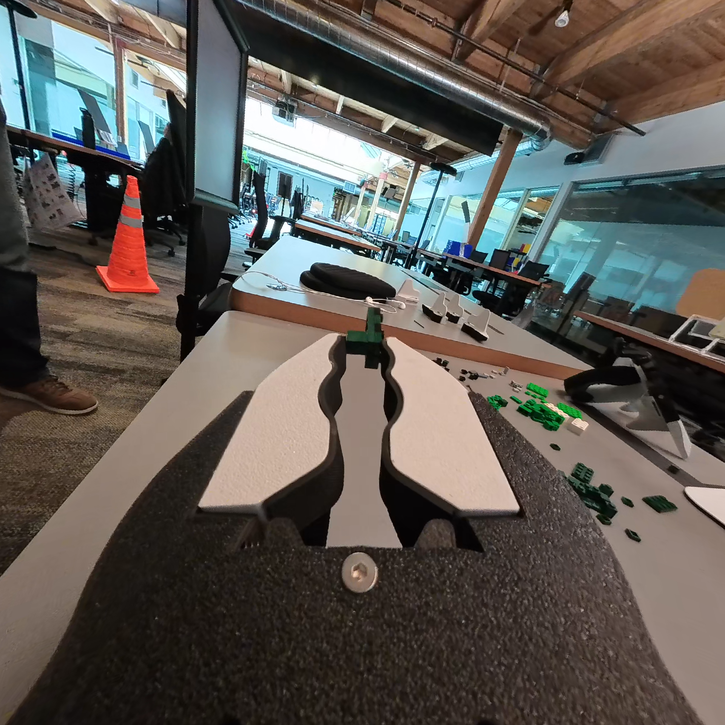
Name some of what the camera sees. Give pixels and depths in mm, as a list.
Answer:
- black cushion [347,279]: 593 mm
- white brick [576,425]: 403 mm

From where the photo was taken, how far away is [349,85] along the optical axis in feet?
13.913

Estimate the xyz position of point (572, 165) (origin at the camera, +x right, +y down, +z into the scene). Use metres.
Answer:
(3.383, -3.182, 4.905)

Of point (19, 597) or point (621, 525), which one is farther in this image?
point (621, 525)

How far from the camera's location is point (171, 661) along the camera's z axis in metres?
0.040

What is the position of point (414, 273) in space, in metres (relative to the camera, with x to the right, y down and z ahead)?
(0.267, -0.459, 1.563)

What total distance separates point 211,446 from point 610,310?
539.8 cm

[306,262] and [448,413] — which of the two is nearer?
[448,413]

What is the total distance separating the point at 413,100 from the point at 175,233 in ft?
12.401

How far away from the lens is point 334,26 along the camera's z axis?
3.461m

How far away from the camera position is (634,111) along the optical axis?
403.6 cm

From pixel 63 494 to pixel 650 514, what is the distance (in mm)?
1186

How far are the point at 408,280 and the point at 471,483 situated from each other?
682 mm

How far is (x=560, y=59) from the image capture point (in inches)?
150.56

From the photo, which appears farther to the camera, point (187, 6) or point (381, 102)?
point (381, 102)

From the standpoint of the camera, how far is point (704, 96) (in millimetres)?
3350

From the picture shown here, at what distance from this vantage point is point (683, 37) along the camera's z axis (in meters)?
3.087

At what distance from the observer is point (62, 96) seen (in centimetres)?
469.8
